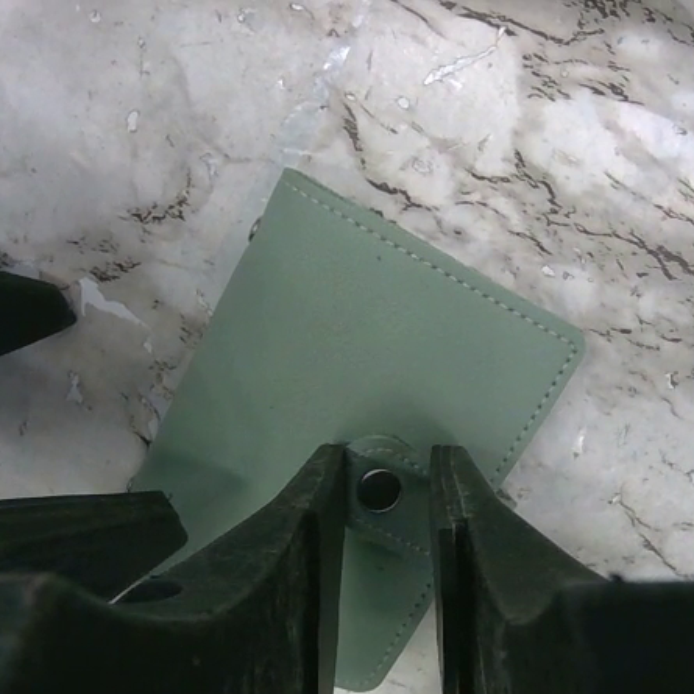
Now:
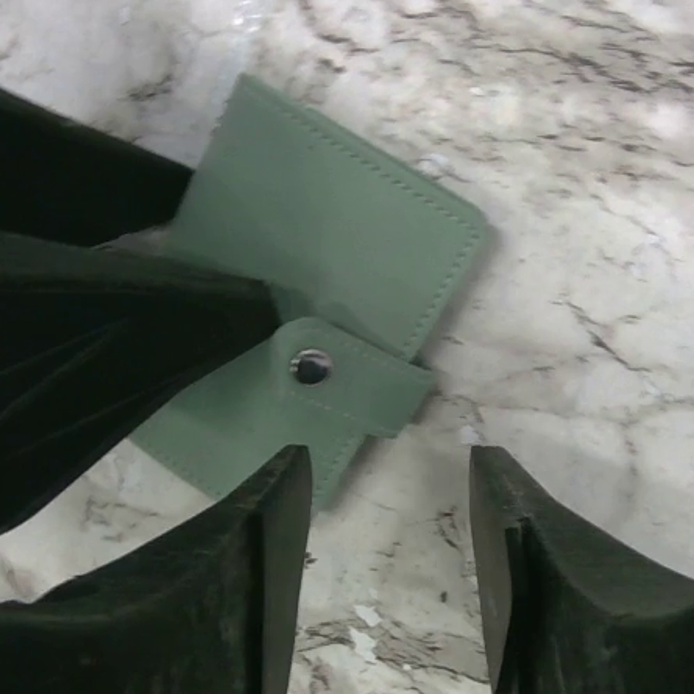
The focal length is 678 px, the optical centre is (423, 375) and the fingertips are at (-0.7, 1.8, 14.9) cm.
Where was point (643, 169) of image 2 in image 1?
out of view
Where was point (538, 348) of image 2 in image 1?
[582, 544]
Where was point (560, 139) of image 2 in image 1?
[634, 335]
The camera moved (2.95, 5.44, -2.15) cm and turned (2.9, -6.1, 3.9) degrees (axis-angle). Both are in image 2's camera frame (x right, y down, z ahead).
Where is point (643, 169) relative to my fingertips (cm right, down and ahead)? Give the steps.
Same point in image 1: out of view, so can't triangulate
Depth by eye ≈ 16.8 cm
Right of the camera = (x - centre x) × depth / focal length = (643 - 423) × 16.8 / 678 = 5.5 cm
Down from the camera = (y - centre y) × depth / focal length = (169 - 375) × 16.8 / 678 = -5.1 cm
Offset = (right, down, depth) - fingertips = (5.5, -5.1, 16.8) - (-0.7, 1.8, 14.9) = (6.2, -6.9, 1.9) cm
Is that point where the fingertips would close? no
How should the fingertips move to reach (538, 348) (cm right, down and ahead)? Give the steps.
Same point in image 1: (582, 544)
Lens distortion: small
With the camera's turn undone = (582, 544) rotated by (-2.9, 6.1, -3.9) degrees = (676, 573)
Disparity in y = 573 - 348 = 225 px
Pixels from centre = 573 - 375 = 198 px
Depth = (focal length × move down - pixels from centre × move ahead) / disparity = (678 × 5.44 - 198 × (-2.15)) / 225 = (3688.32 - (-425.7)) / 225 = 4114.02 / 225 = 18.3 cm
Right of the camera = (x - centre x) × depth / focal length = (538 - 423) × 18.3 / 678 = 3.1 cm
Down from the camera = (y - centre y) × depth / focal length = (348 - 375) × 18.3 / 678 = -0.7 cm
Offset = (right, down, depth) - fingertips = (3.1, -0.7, 18.3) - (-0.7, 1.8, 14.9) = (3.8, -2.5, 3.4) cm
Is that point where the fingertips would close? no
